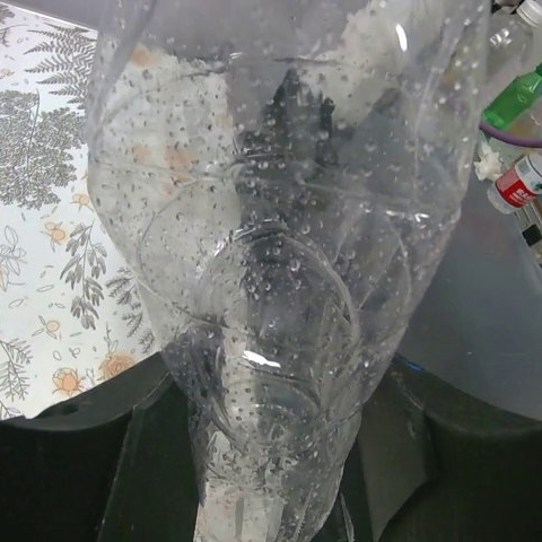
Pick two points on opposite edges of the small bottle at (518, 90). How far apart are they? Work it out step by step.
Actual size ~ 5.0 cm
Edges: (510, 82), (531, 103)
Size in pixels = sqrt((531 - 510)**2 + (103 - 82)**2) = 30 px
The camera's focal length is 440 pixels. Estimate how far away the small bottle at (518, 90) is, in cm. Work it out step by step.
Depth = focal length * actual size / size in pixels = 440 * 5.0 / 30 = 73.3 cm
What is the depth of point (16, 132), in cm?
43.0
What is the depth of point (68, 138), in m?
0.452
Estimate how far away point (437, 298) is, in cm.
56.1
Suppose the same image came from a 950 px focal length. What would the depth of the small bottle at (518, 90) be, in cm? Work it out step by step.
Depth = focal length * actual size / size in pixels = 950 * 5.0 / 30 = 158.3 cm
